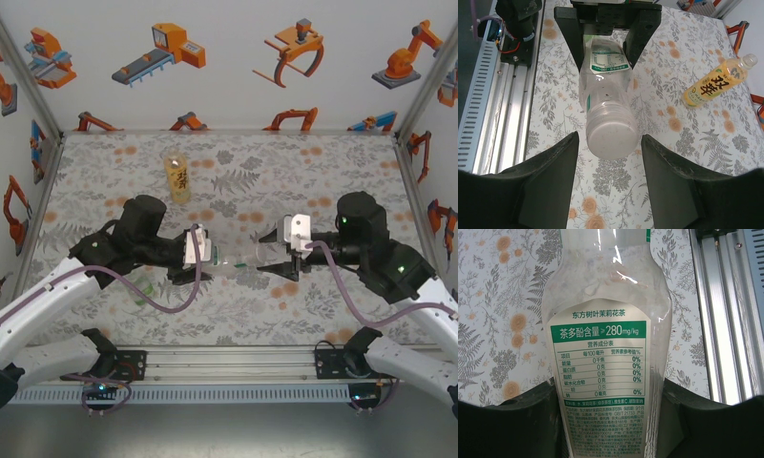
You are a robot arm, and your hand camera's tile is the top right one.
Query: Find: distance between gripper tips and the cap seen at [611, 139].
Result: About 10 millimetres straight-line.
